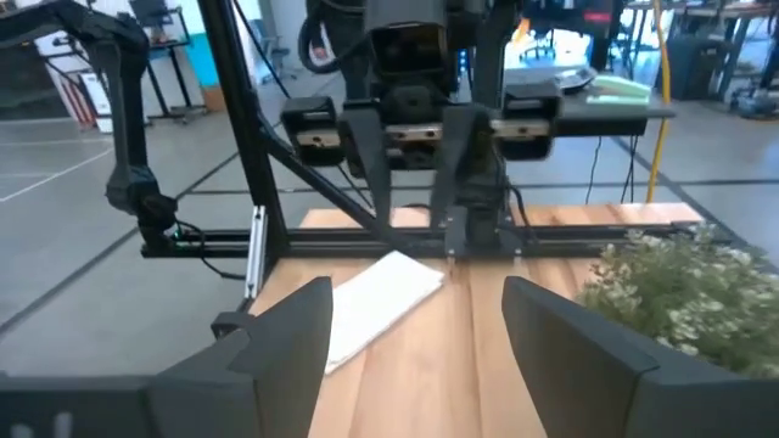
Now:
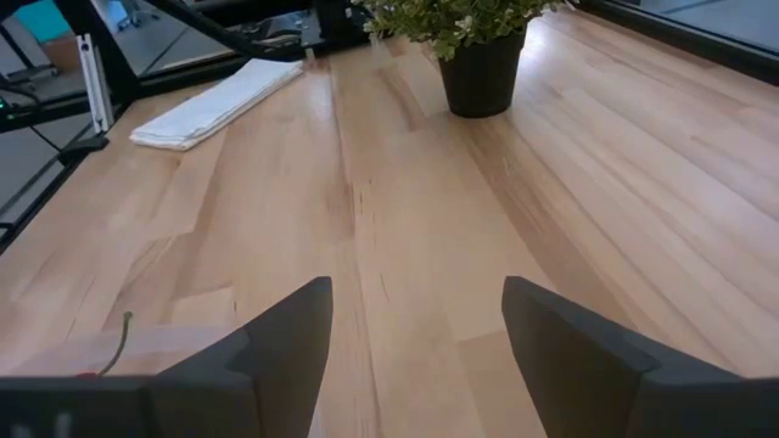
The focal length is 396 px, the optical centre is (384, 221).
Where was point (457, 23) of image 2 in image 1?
out of view
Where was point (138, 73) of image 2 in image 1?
[289, 227]
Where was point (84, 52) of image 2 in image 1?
[256, 222]
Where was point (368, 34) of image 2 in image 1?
[514, 257]
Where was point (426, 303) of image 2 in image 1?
out of view
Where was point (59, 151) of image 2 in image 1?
[215, 314]
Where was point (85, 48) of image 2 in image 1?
[258, 217]
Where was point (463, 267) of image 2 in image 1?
out of view
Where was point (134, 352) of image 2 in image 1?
out of view
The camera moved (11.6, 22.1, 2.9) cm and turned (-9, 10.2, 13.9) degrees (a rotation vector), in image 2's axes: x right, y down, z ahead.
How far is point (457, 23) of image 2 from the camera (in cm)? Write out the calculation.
Match in image 1: out of view, so can't triangulate
Depth ≈ 29.1 cm
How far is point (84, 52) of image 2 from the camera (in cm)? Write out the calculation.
Match in image 1: (256, 222)
Lens distortion: small
With the camera's turn undone = (256, 222) rotated by (9, -10.2, -13.9) degrees = (169, 200)
Shift in y = 200 − 52 = 148 px
Pixels from centre = 200 − 221 = -21 px
Depth = (focal length × move down − pixels from centre × move ahead) / shift = (396 × 22.1 − (-21) × 2.9) / 148 = (8751.6 − (-60.9)) / 148 = 8812.5 / 148 = 59.5 cm
